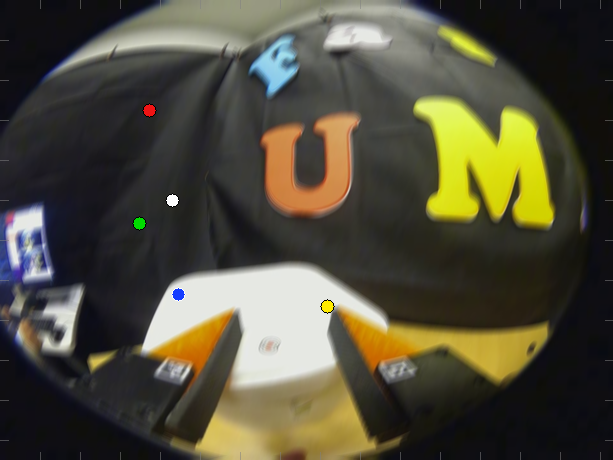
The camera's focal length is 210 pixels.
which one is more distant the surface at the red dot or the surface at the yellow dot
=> The surface at the red dot.
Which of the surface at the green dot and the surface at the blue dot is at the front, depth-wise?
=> The surface at the blue dot.
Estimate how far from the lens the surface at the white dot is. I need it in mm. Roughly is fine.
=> Roughly 608 millimeters.
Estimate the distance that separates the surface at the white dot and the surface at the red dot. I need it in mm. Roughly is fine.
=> Roughly 439 millimeters.
